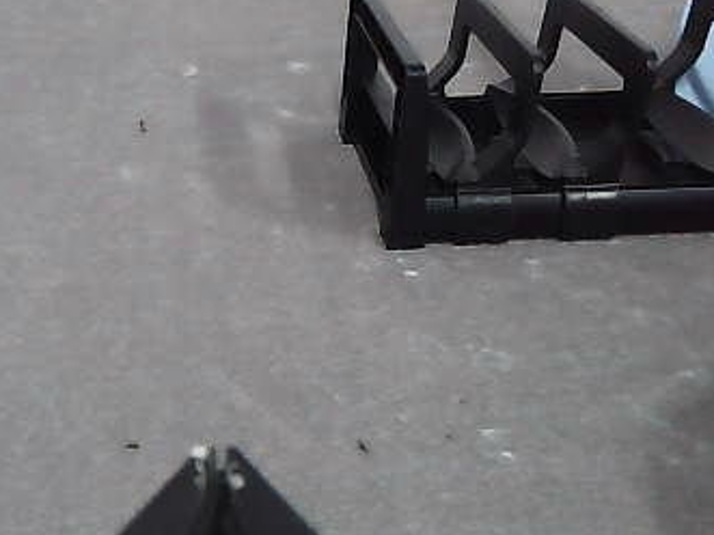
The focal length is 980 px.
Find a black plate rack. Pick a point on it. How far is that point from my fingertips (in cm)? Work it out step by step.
Where the fingertips would meet: pixel (216, 481), depth ≈ 13.3 cm
Black plate rack: pixel (510, 162), depth ≈ 41.5 cm
Ahead = object depth - fingertip depth = 41.5 - 13.3 = 28.2 cm
Right of the fingertips ≈ 12.4 cm
Down from the fingertips ≈ -7.8 cm
Distance = sqrt(ahead^2 + right^2 + down^2) = sqrt(28.2^2 + 12.4^2 + (-7.8)^2) = 31.8 cm
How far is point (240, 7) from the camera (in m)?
0.679
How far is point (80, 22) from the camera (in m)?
0.653
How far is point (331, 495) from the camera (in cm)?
28.9
